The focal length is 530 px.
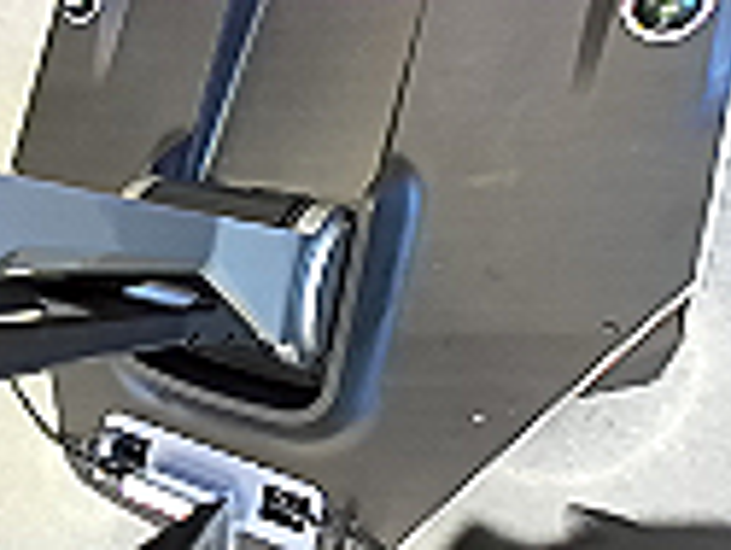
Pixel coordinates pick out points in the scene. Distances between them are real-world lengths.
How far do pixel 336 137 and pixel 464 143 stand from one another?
0.411 feet

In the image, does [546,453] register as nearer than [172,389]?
No

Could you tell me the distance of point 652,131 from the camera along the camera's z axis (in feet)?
1.252

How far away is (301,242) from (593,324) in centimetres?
20.7

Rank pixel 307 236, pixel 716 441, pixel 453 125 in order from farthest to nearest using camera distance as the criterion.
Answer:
pixel 716 441, pixel 453 125, pixel 307 236

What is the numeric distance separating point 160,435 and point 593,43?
1.554 feet

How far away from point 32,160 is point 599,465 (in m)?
0.729

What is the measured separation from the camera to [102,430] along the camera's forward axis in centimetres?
47.5

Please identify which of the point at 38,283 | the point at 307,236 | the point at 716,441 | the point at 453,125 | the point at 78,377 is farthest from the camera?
the point at 716,441

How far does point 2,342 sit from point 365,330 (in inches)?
9.62

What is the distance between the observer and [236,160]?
50.6 centimetres

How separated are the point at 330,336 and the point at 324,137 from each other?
7.69 inches

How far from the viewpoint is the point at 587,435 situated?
0.650 m

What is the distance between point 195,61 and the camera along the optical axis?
0.496m

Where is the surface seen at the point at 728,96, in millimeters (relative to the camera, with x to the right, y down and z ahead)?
(241, -119, 370)

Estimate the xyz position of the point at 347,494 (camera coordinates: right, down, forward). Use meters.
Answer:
(-0.014, 0.166, 0.399)

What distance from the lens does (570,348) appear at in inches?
14.72

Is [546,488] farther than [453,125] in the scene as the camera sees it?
Yes

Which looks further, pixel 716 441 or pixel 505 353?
pixel 716 441

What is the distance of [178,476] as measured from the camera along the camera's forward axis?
44.9 cm

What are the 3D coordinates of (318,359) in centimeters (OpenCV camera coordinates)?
(-3.5, 6.2, 38.5)

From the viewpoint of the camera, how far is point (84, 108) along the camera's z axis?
0.527 meters

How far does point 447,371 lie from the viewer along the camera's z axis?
15.28 inches
